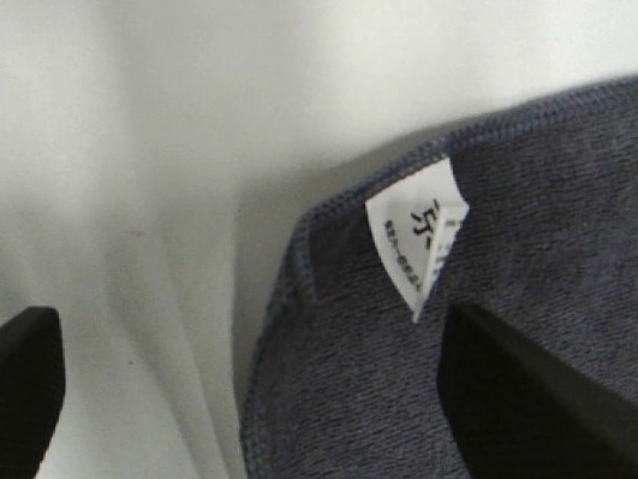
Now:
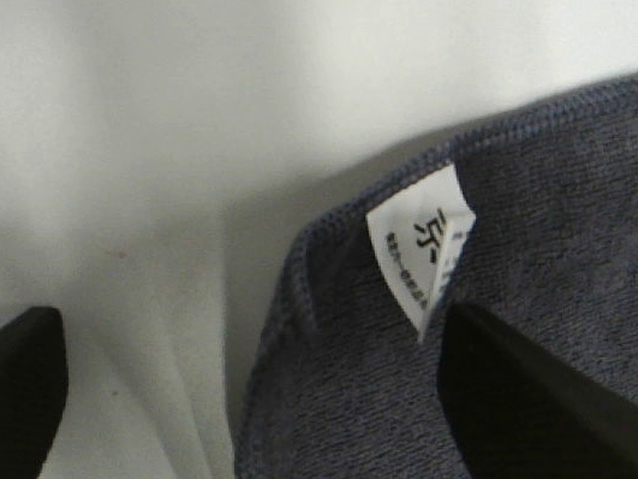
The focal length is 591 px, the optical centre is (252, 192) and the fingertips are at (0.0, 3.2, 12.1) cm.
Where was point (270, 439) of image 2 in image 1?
[274, 410]
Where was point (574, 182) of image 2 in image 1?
[563, 178]
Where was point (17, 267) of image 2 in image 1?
[46, 245]
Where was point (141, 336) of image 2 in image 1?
[155, 310]
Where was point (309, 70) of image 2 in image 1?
[316, 66]
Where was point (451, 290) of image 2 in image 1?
[445, 276]
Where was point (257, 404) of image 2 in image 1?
[262, 374]
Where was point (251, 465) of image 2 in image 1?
[255, 433]
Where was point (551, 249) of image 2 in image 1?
[541, 240]
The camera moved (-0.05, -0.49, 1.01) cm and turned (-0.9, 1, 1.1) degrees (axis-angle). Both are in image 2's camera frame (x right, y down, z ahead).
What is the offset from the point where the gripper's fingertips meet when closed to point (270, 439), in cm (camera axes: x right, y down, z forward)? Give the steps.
Same point in image 1: (274, 410)
Lens distortion: small
With the camera's turn undone = (274, 410) rotated by (0.9, -1, -1.1) degrees = (268, 399)
Disparity in y = 399 - 439 = -40 px
Pixels from centre = 399 - 192 = 207 px
Depth = (focal length × move down - pixels from centre × move ahead) / disparity = (591 × (-0.49) - 207 × 1.01) / (-40) = (-289.59 - 209.07) / (-40) = -498.66 / (-40) = 12.5 cm
Right of the camera = (x - centre x) × depth / focal length = (270 - 252) × 12.5 / 591 = 0.4 cm
Down from the camera = (y - centre y) × depth / focal length = (439 - 192) × 12.5 / 591 = 5.2 cm
From the fingertips = (right, down, depth) - fingertips = (0.4, 5.2, 12.5) - (0.0, 3.2, 12.1) = (0.4, 2.0, 0.4) cm
If I closed now, would that point be between the fingertips? no
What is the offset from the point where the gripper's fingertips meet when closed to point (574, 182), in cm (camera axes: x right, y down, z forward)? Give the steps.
Same point in image 1: (563, 178)
Lens distortion: small
With the camera's turn undone = (563, 178) rotated by (0.9, -1, -1.1) degrees = (550, 163)
Disparity in x = 550 - 574 = -24 px
Pixels from centre = 550 - 252 = 298 px
Depth = (focal length × move right - pixels from centre × move ahead) / disparity = (591 × (-0.05) - 298 × 1.01) / (-24) = (-29.55 - 300.98) / (-24) = -330.53 / (-24) = 13.8 cm
Right of the camera = (x - centre x) × depth / focal length = (574 - 252) × 13.8 / 591 = 7.5 cm
Down from the camera = (y - centre y) × depth / focal length = (182 - 192) × 13.8 / 591 = -0.2 cm
From the fingertips = (right, down, depth) - fingertips = (7.5, -0.2, 13.8) - (0.0, 3.2, 12.1) = (7.5, -3.4, 1.7) cm
If I closed now, would that point be between the fingertips? no
